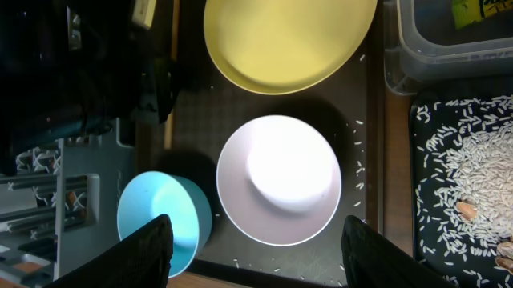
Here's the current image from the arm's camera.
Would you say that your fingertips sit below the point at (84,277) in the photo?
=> No.
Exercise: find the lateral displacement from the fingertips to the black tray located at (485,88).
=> Right by 19.1 cm.
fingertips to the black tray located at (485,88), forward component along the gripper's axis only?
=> 14.3 cm.
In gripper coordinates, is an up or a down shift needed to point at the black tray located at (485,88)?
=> Up.
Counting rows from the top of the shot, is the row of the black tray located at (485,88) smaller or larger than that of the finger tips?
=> Smaller.
